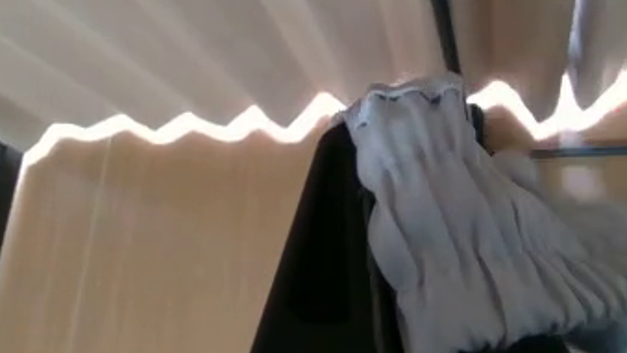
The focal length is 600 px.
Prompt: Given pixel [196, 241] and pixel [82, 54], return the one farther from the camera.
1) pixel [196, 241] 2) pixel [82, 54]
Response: 1

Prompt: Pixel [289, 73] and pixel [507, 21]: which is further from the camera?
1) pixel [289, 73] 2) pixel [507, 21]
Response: 1

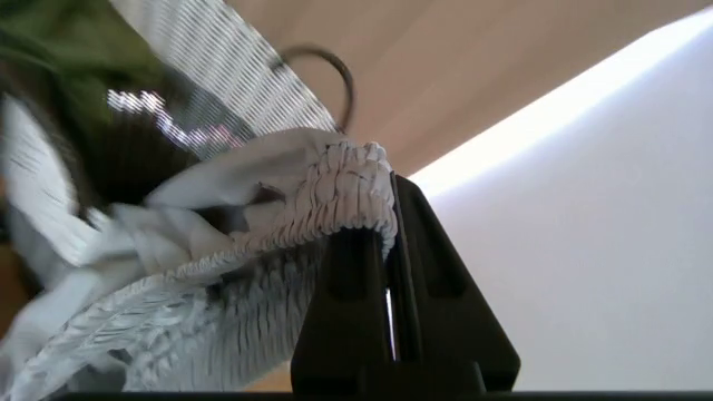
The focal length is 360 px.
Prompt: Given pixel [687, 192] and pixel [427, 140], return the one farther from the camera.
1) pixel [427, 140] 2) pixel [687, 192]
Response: 1

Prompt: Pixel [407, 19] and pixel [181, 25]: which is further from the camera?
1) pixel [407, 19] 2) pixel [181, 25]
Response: 1

